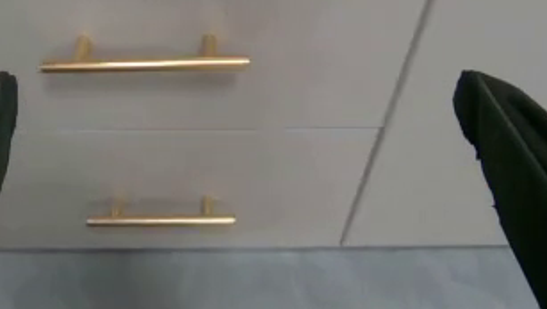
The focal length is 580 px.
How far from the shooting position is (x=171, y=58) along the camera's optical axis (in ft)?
1.60

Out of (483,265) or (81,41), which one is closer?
(81,41)

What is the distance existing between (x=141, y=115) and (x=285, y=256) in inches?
13.38

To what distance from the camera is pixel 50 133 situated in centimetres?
58.1

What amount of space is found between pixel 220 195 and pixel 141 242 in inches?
6.27

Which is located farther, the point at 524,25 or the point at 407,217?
the point at 407,217

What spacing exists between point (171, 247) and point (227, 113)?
303 millimetres

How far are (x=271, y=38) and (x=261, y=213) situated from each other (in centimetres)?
31.7

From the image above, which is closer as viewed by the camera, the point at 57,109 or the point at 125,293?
the point at 57,109

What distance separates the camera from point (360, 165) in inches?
27.75

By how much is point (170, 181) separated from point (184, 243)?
15.9 centimetres

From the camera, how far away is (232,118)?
1.960ft

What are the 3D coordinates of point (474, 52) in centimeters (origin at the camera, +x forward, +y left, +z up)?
(56.4, -18.5, 9.6)

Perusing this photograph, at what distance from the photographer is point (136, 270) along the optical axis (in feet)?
2.61

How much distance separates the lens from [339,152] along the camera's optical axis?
68.0 cm

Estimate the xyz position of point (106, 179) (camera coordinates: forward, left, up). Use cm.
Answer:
(67.1, 19.8, -2.9)

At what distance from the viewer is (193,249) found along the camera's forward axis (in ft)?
2.70

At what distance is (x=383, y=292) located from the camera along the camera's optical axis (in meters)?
0.80

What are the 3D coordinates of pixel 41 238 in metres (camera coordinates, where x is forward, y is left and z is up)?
(0.781, 0.321, -0.116)

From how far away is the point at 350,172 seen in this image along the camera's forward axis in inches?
28.10

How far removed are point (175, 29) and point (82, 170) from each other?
250mm
